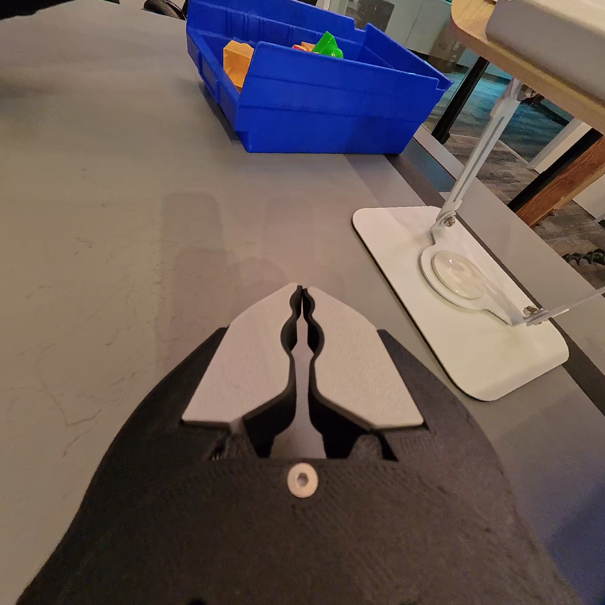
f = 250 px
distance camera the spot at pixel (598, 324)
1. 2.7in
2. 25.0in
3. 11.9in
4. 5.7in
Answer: 3
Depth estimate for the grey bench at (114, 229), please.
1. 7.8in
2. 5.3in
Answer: 1
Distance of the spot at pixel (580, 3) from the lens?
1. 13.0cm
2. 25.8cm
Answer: 1
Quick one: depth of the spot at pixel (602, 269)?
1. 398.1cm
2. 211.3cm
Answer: 2
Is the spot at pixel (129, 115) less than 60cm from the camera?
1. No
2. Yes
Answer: 2
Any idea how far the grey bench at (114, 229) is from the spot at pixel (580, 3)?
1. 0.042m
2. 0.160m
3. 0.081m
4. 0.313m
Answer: 4
